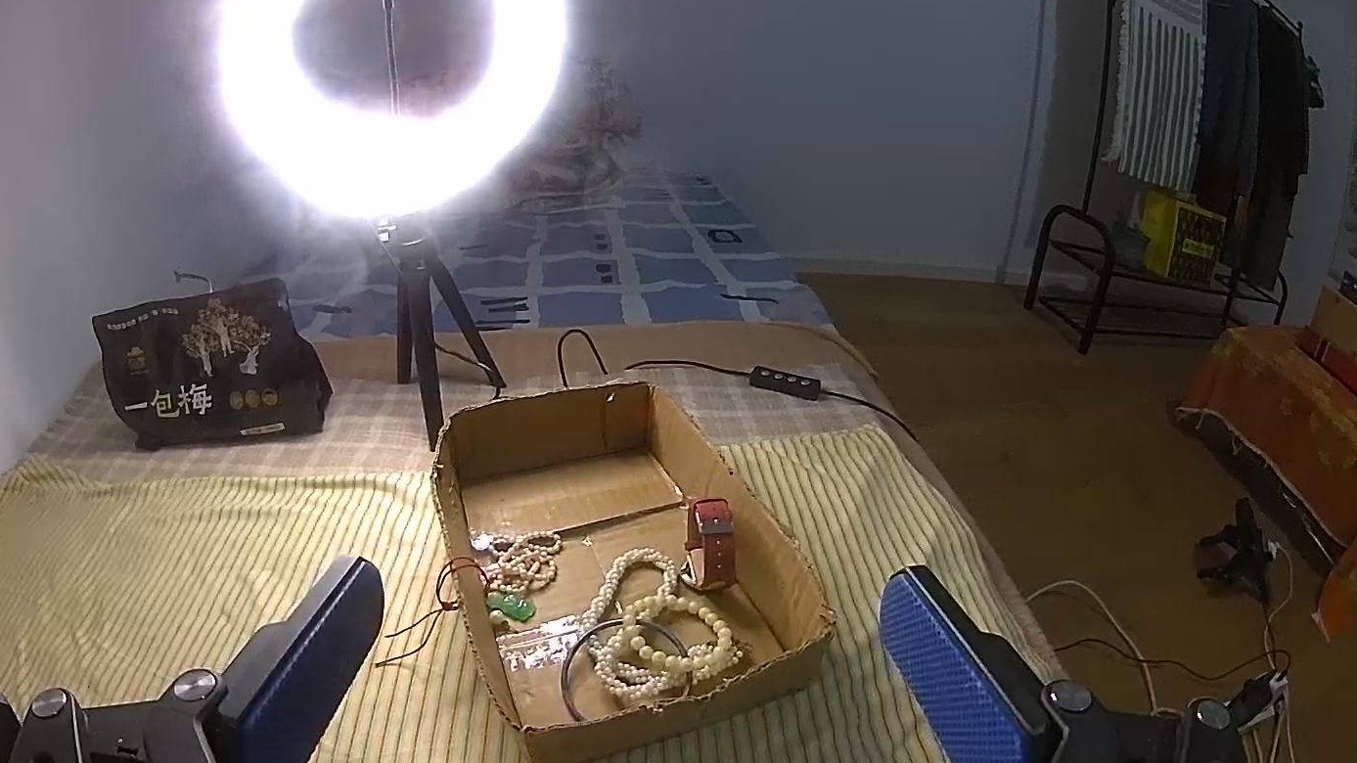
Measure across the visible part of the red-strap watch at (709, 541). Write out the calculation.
Real span ≈ 5.5 cm
Opposite edges: (708, 498), (712, 589)
Span in the image = √((712 - 708)² + (589 - 498)²) = 91 px
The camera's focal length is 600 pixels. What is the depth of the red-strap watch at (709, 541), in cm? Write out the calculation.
Depth = focal length × real span / span in the image = 600 × 5.5 / 91 = 36.3 cm
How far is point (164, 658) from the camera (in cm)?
28.3
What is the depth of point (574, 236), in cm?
109.6
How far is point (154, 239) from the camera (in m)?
0.714
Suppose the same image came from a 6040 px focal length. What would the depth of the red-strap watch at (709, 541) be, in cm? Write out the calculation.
Depth = focal length × real span / span in the image = 6040 × 5.5 / 91 = 365.1 cm
